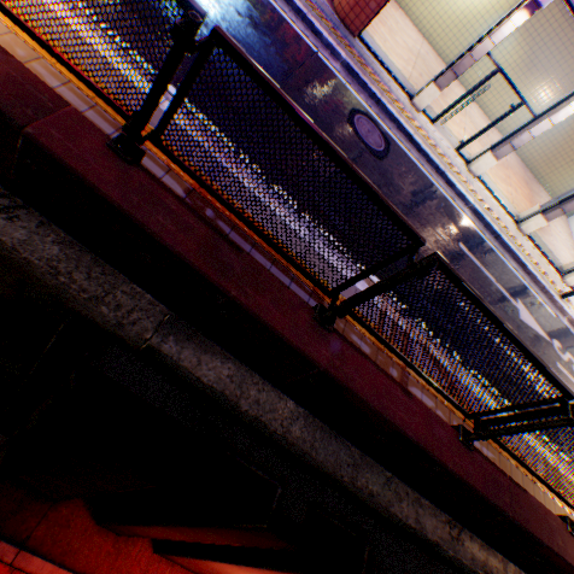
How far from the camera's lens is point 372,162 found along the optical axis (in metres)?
8.61

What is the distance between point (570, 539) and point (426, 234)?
5932 mm

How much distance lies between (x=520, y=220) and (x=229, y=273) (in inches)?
516

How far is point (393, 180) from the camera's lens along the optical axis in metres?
8.92

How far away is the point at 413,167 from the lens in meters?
9.97

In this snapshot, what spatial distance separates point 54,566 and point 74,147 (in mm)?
7982

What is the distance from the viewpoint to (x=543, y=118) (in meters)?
10.5

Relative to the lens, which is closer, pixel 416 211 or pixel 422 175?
pixel 416 211

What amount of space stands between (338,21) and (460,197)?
6.11 m

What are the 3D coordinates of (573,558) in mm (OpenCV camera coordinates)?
(3602, 3388, 4826)

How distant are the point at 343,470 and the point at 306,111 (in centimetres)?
660

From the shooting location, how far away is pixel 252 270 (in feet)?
11.6

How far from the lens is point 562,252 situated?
1565cm

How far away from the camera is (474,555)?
16.1 feet

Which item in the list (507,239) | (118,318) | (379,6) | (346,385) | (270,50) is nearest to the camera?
(118,318)

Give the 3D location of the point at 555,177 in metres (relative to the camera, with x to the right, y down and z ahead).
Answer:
(13.32, -5.44, 18.07)

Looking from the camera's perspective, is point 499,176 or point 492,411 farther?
point 499,176

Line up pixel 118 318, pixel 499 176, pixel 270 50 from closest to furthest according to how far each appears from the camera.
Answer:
pixel 118 318
pixel 270 50
pixel 499 176

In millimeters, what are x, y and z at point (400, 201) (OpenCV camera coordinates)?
(2659, -1993, 8688)

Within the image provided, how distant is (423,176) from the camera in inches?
400

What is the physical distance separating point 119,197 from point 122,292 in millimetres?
927

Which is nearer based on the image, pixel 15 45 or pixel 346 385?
pixel 346 385

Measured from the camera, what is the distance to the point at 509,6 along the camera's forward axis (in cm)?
1429
